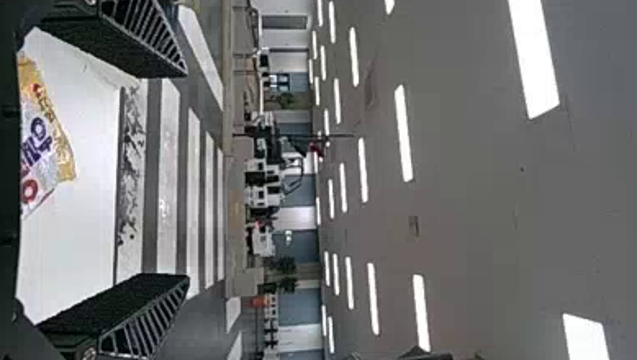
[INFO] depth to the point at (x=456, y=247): 335 cm.
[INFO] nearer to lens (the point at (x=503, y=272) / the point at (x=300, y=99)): The point at (x=503, y=272).
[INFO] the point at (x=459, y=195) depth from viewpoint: 326 cm.
